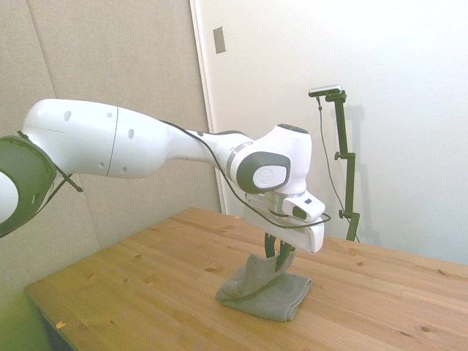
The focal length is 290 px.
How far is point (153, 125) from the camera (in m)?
0.437
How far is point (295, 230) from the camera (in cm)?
61.7
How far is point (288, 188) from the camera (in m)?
0.583
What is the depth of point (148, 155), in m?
0.427
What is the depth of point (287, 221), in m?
0.628
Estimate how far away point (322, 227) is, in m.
0.591
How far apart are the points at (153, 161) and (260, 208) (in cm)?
31.3
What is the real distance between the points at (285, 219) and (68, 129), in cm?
44.2
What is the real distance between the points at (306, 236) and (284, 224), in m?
0.055
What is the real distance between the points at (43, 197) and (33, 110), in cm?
11.7
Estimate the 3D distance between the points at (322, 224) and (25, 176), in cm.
50.3
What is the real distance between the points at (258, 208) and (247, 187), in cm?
15.7
